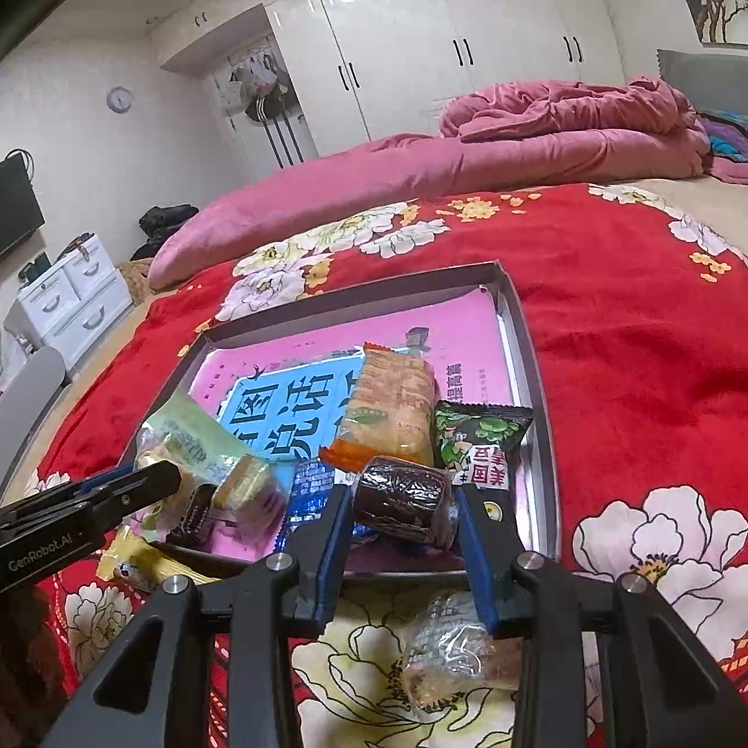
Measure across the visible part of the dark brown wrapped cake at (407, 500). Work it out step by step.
True size ≈ 2.6 cm
Edges: (397, 538), (417, 464)
Apparent size = √((417 − 397)² + (538 − 464)²) = 77 px
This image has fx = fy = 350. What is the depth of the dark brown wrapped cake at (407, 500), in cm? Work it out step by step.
Distance = focal length × true size / apparent size = 350 × 2.6 / 77 = 11.8 cm
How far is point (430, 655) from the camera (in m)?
0.095
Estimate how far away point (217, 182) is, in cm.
225.0
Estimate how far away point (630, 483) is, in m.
0.137
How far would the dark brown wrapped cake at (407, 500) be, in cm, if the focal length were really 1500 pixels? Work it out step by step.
Distance = focal length × true size / apparent size = 1500 × 2.6 / 77 = 50.6 cm
